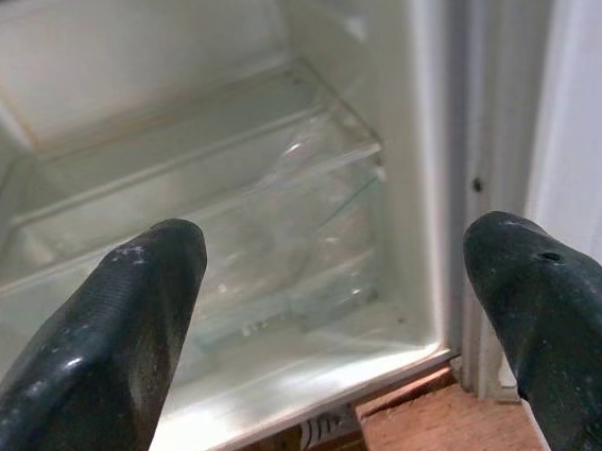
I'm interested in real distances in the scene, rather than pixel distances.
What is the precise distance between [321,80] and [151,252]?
0.429 m

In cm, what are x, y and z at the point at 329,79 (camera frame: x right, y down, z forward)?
(2.9, -15.1, 44.2)

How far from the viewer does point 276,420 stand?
44.2cm

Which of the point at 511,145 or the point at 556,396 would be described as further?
the point at 511,145

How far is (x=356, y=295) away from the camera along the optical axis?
50.0 centimetres

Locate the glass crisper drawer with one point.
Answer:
[279,229]

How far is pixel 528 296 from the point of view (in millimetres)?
75

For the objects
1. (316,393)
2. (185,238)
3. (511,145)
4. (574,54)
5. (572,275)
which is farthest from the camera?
(316,393)

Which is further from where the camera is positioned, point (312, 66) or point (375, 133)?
point (312, 66)

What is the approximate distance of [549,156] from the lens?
21.0cm

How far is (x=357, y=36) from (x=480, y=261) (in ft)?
0.916

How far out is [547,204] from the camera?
0.230 meters

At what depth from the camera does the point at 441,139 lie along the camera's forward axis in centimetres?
26.9

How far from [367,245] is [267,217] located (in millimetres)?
124

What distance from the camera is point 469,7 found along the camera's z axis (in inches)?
7.68

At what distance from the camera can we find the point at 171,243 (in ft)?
0.272

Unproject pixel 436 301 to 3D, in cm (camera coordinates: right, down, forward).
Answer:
(12.6, 7.1, 39.9)

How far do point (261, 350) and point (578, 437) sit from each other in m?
0.456
